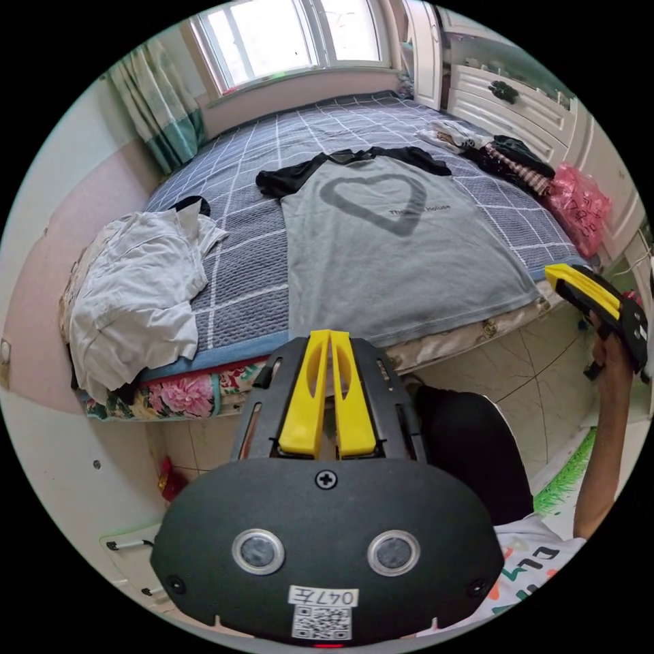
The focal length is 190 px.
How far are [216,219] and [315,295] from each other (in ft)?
1.738

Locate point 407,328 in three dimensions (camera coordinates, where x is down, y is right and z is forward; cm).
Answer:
(-0.9, 15.1, 34.9)

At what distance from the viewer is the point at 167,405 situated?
0.373 m

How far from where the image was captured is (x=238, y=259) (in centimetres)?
45.6

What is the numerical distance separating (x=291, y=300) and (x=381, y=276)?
0.641ft

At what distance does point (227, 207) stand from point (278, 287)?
18.71 inches

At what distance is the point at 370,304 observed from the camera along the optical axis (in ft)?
1.204

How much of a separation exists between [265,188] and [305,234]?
33.1 cm

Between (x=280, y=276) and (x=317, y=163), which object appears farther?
(x=317, y=163)

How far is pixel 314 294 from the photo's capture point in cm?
38.6

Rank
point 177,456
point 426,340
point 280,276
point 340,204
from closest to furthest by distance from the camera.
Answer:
point 426,340 → point 280,276 → point 340,204 → point 177,456

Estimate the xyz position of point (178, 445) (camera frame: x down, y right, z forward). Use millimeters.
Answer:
(756, -1007, 904)

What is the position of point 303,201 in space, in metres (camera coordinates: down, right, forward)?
(-0.403, -0.079, 0.510)

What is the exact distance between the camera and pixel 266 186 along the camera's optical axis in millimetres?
550

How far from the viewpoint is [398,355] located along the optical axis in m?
0.357

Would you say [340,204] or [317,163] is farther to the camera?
[317,163]

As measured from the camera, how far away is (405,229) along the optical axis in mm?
435

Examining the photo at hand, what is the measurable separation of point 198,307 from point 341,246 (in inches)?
15.31

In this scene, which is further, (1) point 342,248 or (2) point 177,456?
(2) point 177,456

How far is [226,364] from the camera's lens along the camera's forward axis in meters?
0.368

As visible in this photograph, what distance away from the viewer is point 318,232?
17.92 inches

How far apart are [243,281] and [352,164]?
62.3cm

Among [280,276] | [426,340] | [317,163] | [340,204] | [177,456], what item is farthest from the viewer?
[177,456]
